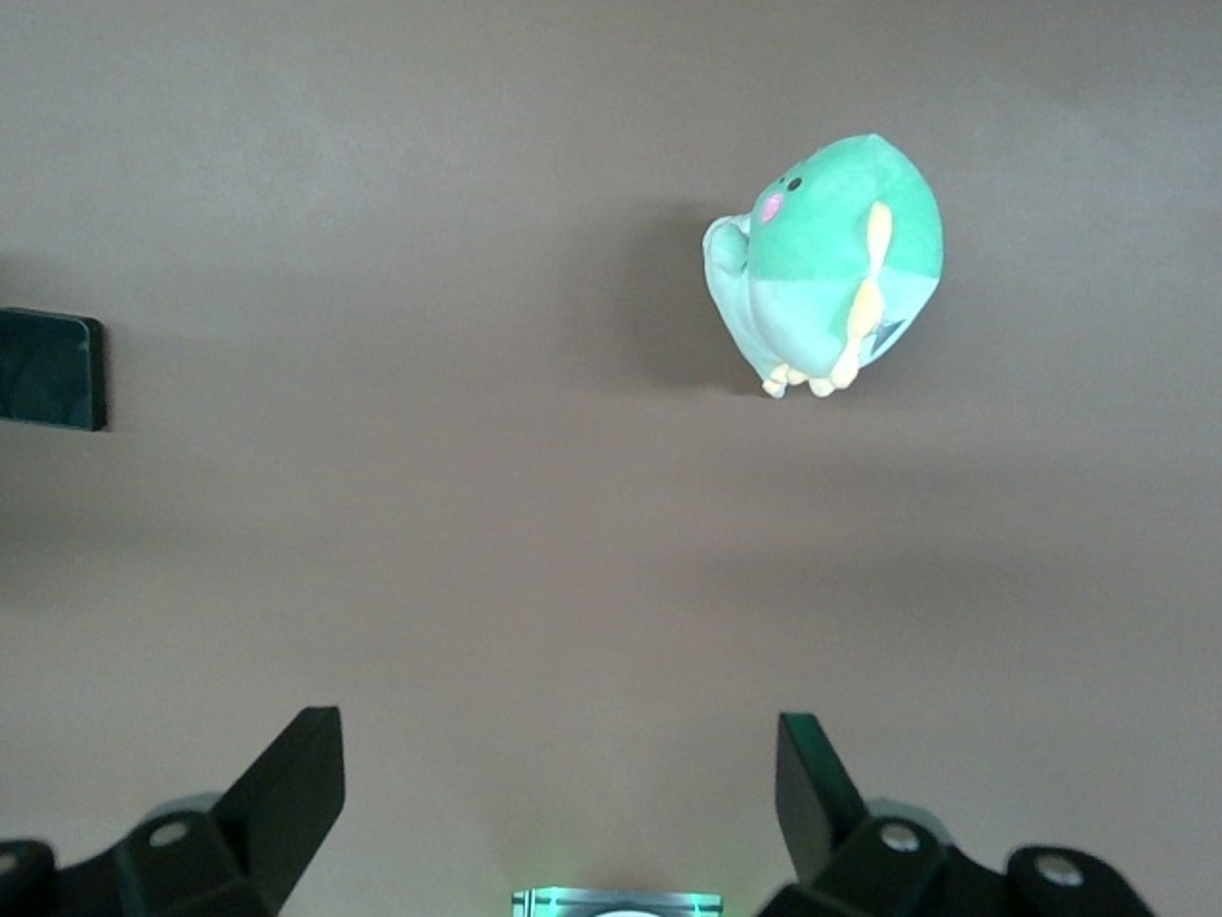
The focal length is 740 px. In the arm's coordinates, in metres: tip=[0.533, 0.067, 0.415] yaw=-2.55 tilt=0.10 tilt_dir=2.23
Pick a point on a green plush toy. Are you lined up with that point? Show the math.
Green plush toy: pixel (821, 276)
Spot straight below the gripper: (592, 423)
Error right in the picture ≈ 0.122 m
Error up in the picture ≈ 0.104 m
Picture right, in the arm's axes = (cos(yaw), sin(yaw)) = (cos(-2.55), sin(-2.55)) = (-0.830, -0.558)
Picture up, in the arm's axes = (-sin(yaw), cos(yaw)) = (0.558, -0.830)
Move = error right · picture right + error up · picture up = 0.122 · (-0.830, -0.558) + 0.104 · (0.558, -0.830) = (-0.043, -0.154) m
New position = tip + move = (0.533, 0.067) + (-0.043, -0.154) = (0.490, -0.087) m
Length of the move = √((-0.043)² + (-0.154)²) = 0.160 m
Lined up (within 0.02 m)? 0.160 ≥ 0.02, so no
